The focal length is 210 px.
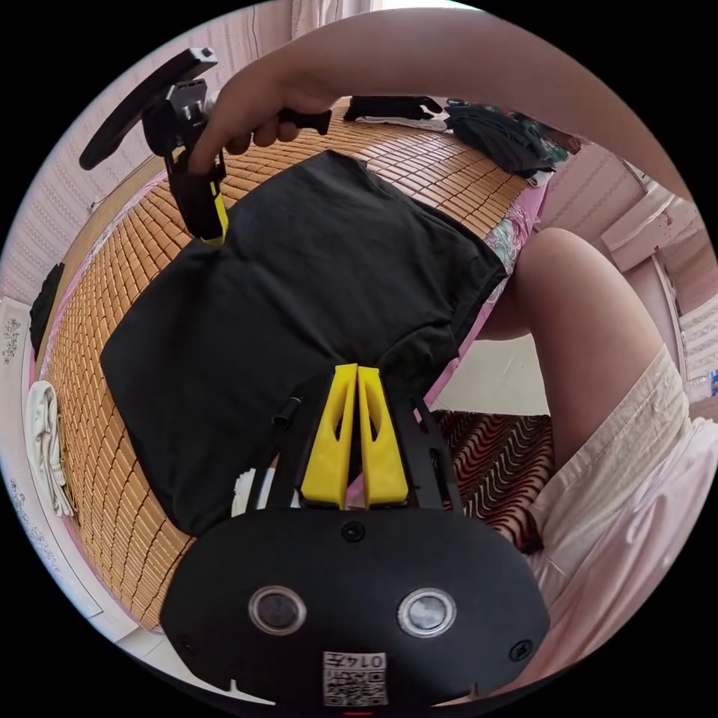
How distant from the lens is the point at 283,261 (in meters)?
0.23

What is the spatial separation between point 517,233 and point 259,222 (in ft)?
1.49

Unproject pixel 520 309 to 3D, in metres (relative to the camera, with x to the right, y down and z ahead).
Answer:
(0.309, -0.110, 0.329)

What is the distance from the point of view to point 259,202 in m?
0.25

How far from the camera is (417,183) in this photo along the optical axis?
11.15 inches

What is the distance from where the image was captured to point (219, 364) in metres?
0.20

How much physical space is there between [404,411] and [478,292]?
241mm

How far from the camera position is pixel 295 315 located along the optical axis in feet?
0.71

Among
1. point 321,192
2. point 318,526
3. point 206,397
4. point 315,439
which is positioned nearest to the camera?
point 318,526

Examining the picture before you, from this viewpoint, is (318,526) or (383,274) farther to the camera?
(383,274)

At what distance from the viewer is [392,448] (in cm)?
7.5

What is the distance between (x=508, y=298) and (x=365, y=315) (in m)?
0.33

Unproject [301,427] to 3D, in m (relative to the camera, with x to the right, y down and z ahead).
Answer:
(-0.023, 0.024, 0.080)

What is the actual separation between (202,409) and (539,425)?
1.487 feet

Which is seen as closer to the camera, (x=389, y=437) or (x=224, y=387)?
(x=389, y=437)

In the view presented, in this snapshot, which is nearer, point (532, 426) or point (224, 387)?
point (224, 387)

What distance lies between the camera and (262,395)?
199mm

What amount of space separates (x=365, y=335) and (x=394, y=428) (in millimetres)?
145

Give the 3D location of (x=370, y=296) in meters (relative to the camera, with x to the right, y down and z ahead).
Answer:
(0.011, -0.077, 0.224)

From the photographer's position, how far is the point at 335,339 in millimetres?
214

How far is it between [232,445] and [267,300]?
163mm

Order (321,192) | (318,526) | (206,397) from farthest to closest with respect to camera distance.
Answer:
(321,192)
(206,397)
(318,526)

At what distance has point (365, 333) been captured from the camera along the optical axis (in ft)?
0.71
